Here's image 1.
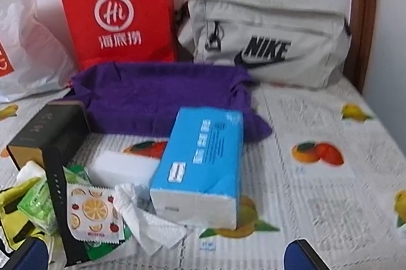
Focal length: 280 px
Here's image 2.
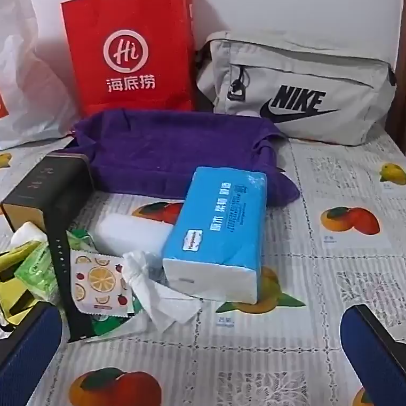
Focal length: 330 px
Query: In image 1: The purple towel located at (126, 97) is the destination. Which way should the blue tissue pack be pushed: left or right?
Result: left
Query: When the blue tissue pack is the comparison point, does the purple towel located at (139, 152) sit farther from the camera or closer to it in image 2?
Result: farther
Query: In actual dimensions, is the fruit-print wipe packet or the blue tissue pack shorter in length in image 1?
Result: the fruit-print wipe packet
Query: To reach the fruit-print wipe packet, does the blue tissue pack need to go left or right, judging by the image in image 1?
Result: left
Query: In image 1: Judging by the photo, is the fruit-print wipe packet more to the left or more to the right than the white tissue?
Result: left
